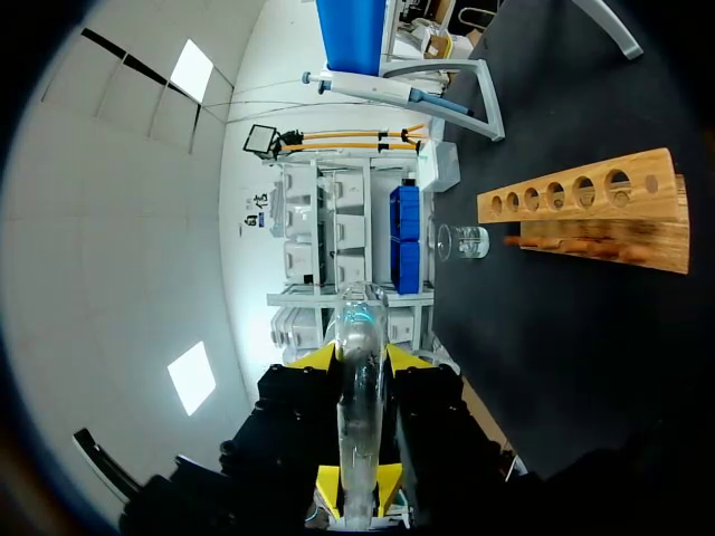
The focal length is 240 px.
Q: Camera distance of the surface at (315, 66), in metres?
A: Somewhere near 2.116 m.
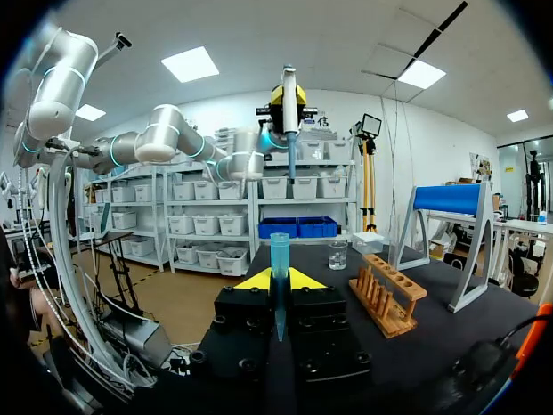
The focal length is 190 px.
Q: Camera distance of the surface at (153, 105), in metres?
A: Somewhere near 2.400 m.
